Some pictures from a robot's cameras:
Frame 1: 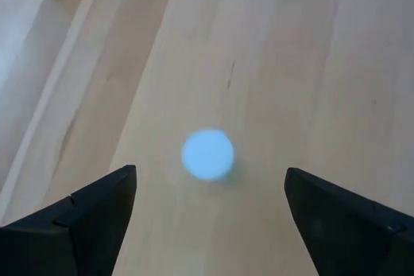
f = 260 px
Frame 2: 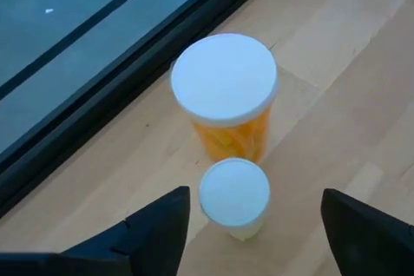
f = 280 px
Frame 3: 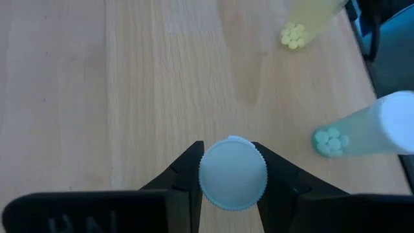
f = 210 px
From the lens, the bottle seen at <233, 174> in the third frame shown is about 0.08 metres away.
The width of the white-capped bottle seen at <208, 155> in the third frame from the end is 0.03 metres.
